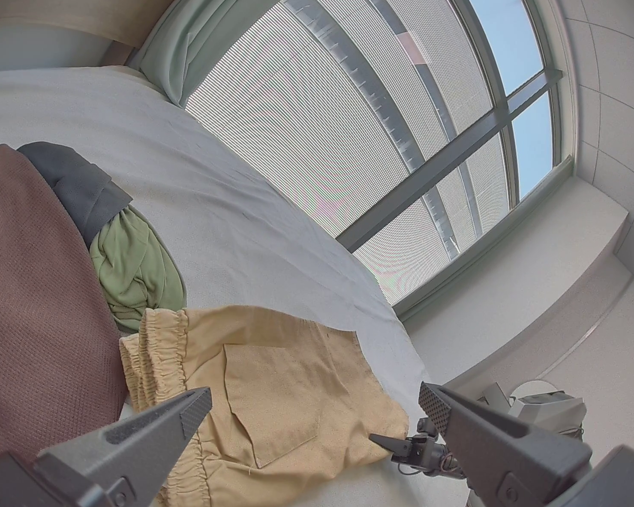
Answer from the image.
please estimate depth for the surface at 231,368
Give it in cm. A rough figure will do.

about 18 cm

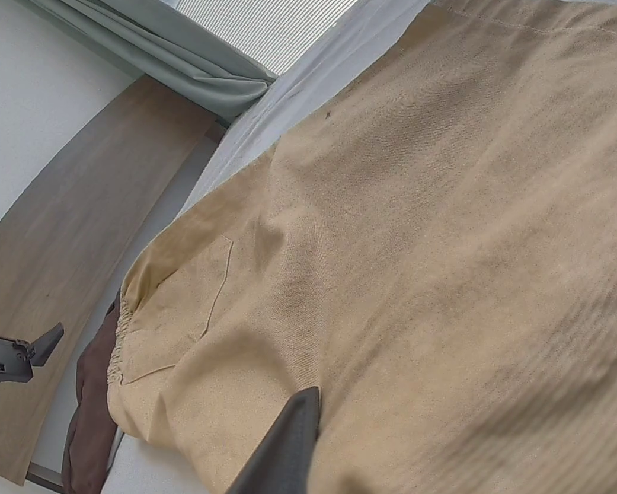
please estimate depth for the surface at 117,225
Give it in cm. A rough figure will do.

about 92 cm

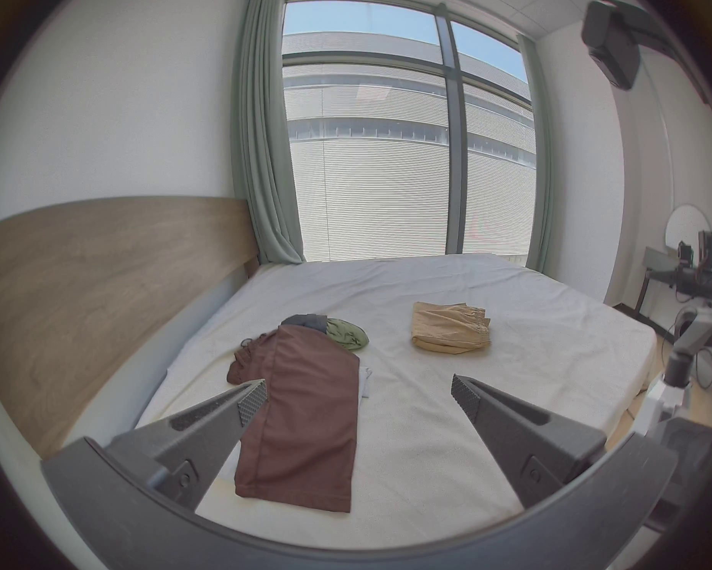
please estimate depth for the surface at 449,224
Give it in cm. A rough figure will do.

about 163 cm

